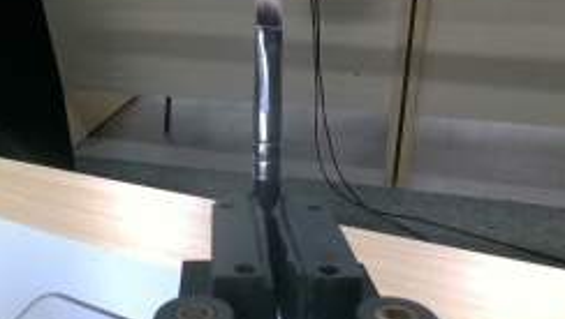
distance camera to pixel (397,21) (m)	1.28
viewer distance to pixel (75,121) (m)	1.80
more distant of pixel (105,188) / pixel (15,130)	pixel (15,130)
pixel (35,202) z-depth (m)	0.43
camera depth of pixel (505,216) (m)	1.47
